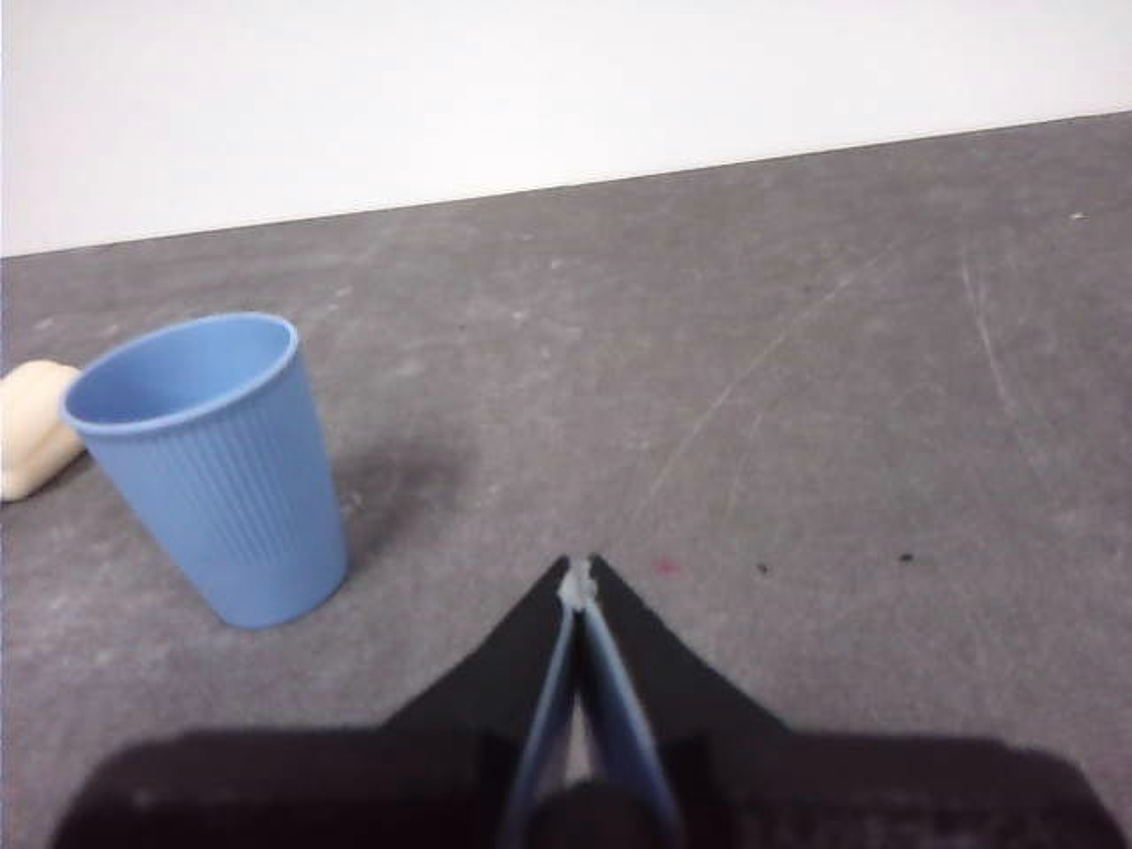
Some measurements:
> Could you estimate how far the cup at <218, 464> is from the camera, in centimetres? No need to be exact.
27 cm
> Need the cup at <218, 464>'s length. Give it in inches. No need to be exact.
5 in
